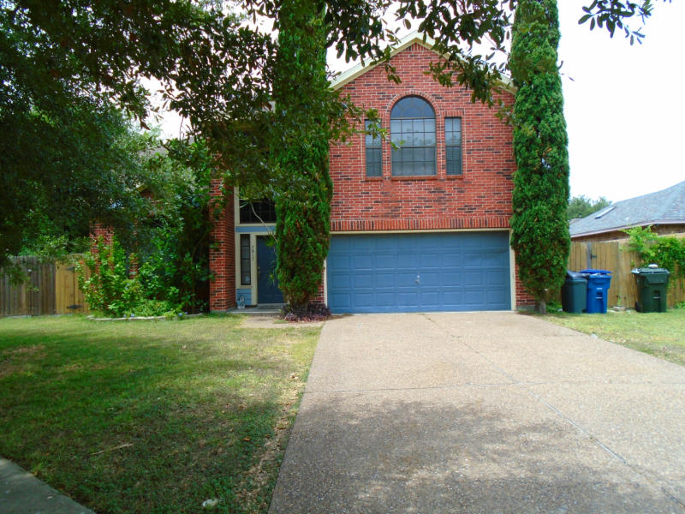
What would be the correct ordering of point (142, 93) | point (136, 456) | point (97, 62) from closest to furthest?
1. point (136, 456)
2. point (97, 62)
3. point (142, 93)

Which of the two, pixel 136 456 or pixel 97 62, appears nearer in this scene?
pixel 136 456

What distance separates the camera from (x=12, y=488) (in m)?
2.88

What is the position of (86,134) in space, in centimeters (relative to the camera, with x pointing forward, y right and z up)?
(524, -295, 141)

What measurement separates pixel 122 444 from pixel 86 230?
3126 millimetres

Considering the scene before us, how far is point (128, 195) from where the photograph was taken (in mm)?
6293

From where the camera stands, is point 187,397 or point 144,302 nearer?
point 187,397

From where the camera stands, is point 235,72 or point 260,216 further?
point 260,216

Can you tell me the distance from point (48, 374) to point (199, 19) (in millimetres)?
4801

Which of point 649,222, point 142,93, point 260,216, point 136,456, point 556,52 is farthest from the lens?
point 649,222

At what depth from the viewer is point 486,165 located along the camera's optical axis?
11.6m

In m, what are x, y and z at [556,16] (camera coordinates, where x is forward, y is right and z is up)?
(10.82, 5.07, 5.70)

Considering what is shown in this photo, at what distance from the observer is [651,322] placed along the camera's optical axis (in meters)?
9.72

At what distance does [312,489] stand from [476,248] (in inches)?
386

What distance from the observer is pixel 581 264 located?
1241 cm

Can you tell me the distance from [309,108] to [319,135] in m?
0.48

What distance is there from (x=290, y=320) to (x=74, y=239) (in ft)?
16.6

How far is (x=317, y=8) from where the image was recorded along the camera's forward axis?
3.96 metres

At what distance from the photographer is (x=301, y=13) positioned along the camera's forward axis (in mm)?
3871

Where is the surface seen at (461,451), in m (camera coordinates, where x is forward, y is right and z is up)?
(3.39, 0.88, -1.45)

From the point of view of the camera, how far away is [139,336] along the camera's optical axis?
29.3ft

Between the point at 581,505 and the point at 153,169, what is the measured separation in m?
5.08

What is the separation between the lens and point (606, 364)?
5.94m
